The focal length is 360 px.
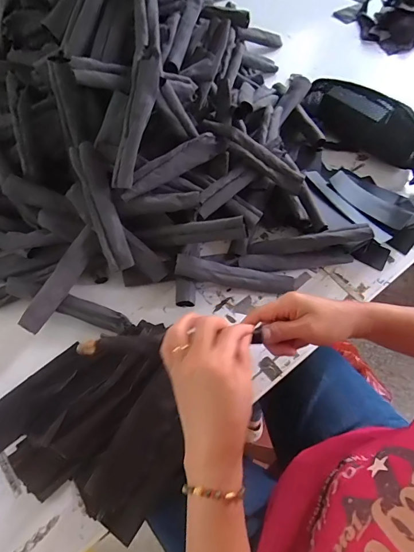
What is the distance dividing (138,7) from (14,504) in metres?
0.650

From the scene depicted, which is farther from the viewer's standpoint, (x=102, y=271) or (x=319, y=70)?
(x=319, y=70)

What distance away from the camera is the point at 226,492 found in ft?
1.009

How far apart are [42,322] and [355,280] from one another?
1.616 feet

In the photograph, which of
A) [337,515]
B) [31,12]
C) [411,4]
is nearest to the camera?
[337,515]

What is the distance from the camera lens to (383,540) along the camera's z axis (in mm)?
238

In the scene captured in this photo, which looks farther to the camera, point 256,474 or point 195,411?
point 256,474

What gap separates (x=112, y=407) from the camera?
0.467 m

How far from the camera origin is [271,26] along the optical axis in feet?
4.909

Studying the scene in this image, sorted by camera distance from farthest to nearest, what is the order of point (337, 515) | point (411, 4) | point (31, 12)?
point (411, 4) → point (31, 12) → point (337, 515)

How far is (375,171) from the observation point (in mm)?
724

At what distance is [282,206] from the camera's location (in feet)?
1.935

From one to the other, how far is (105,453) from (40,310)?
0.699 ft

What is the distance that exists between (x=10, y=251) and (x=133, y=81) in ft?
1.015

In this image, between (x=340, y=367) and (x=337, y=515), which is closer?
(x=337, y=515)

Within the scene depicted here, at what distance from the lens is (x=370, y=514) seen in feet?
0.852

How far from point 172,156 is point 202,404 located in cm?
37.0

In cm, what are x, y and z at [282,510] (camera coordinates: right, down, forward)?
(9.1, 28.2, 43.5)

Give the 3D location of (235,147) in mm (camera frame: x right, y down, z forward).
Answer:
(45, -202, 570)

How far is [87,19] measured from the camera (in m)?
0.500

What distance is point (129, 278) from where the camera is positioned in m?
0.566

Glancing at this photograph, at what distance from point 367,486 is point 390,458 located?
0.030m

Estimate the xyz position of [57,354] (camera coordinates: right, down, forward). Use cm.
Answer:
(-21.2, 11.1, 51.2)
